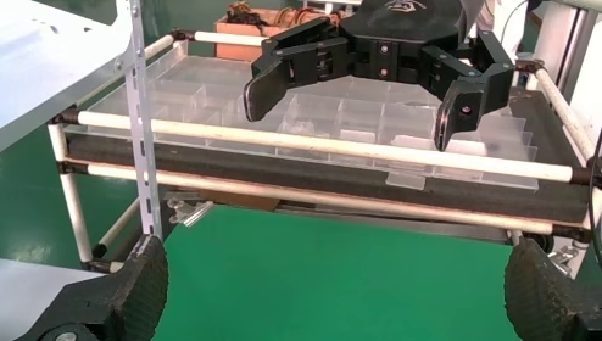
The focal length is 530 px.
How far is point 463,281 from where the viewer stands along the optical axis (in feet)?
2.38

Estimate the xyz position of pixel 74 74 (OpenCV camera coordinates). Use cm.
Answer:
(-23.0, -9.6, 55.6)

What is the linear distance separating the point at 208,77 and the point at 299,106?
12.53 inches

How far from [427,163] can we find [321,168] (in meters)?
0.21

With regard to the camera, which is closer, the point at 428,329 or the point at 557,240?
the point at 428,329

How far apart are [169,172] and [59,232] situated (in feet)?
4.31

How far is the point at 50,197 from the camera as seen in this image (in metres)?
2.39

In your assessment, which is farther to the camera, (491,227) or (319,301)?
(491,227)

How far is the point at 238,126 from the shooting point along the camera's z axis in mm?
1136

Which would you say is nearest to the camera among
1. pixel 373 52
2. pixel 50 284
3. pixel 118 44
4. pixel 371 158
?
pixel 373 52

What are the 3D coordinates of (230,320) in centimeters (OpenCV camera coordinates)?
(-8.6, 18.5, 63.7)

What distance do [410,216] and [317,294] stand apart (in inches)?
14.33

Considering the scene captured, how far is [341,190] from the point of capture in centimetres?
101.9

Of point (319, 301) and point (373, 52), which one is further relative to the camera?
point (319, 301)

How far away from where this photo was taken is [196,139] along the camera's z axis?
111.6 centimetres

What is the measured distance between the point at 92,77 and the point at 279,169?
20.70 inches

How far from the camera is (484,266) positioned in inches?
29.98

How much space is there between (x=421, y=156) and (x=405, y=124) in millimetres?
195

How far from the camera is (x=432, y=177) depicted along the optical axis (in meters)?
1.00

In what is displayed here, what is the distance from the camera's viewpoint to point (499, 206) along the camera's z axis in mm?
966

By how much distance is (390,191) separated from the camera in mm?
1000

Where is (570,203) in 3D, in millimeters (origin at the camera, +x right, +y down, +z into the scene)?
(489, 61, 945)

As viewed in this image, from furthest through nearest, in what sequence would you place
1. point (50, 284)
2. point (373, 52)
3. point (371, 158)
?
point (371, 158) > point (50, 284) > point (373, 52)
